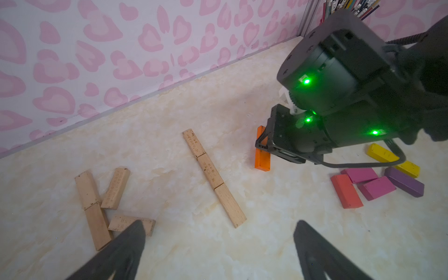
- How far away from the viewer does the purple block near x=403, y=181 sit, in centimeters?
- About 31.9cm
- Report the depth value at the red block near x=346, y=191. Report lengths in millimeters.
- About 310mm
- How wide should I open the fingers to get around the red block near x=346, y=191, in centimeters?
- About 3.6cm
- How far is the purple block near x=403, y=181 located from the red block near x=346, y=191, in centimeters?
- About 12.6cm
